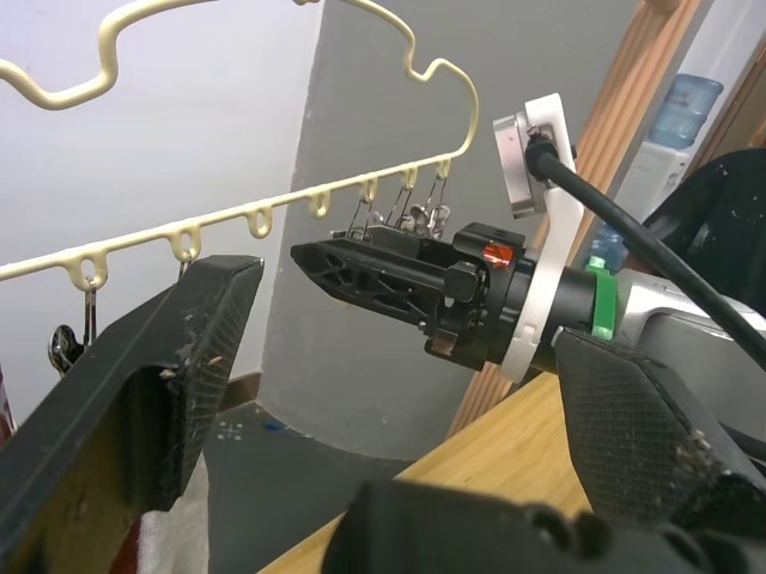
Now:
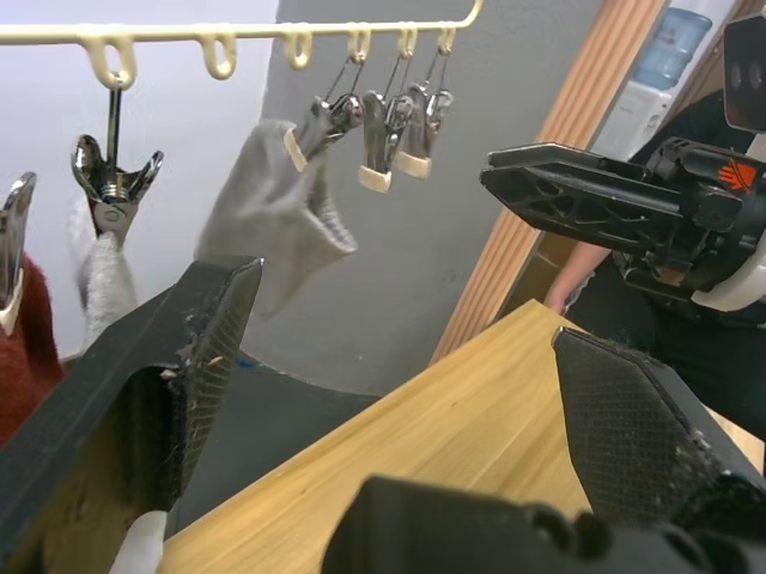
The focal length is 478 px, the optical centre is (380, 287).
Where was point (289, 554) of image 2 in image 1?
out of view
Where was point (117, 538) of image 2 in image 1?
on the gripper
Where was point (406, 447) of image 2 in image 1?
hidden
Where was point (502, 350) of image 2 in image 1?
[516, 424]
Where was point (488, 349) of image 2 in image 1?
[503, 423]
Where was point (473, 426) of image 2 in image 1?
hidden
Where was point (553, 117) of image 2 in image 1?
hidden
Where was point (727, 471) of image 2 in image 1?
on the gripper
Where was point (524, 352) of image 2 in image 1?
[538, 425]
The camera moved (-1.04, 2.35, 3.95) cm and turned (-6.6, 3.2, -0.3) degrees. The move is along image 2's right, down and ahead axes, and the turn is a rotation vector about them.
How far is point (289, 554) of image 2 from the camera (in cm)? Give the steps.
Same point in image 1: out of view, so can't triangulate
Depth by eye ≈ 27.1 cm
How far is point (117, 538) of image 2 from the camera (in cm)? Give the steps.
Same point in image 1: it moves with the camera, so can't triangulate
Depth by eye ≈ 6.6 cm
